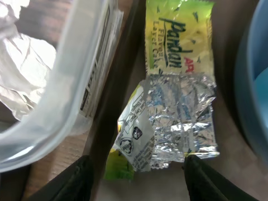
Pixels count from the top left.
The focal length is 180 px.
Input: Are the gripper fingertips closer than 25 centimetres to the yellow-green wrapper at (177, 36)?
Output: yes
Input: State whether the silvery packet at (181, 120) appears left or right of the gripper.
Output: right
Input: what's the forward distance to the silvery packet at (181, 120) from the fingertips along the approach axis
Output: roughly 4.1 centimetres
